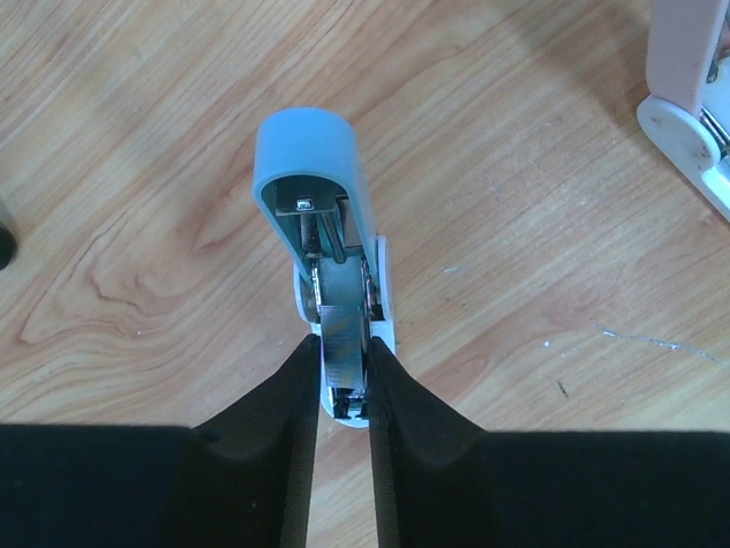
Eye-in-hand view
What's the fingertip-to-target distance if the target is the pale pink mini stapler?
Approximately 12.4 centimetres.
